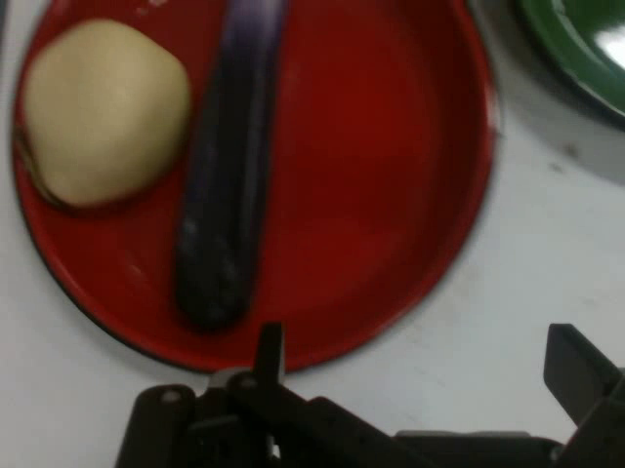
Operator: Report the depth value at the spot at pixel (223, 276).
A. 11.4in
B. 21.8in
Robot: A.
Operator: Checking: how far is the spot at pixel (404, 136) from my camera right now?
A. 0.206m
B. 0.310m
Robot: B.
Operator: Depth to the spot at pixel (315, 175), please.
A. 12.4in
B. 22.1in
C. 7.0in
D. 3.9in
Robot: A.
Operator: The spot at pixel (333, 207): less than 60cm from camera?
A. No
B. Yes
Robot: B.
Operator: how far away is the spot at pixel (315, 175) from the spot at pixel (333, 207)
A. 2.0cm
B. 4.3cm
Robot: A.
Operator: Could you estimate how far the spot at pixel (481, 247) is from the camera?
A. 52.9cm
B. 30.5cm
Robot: B.
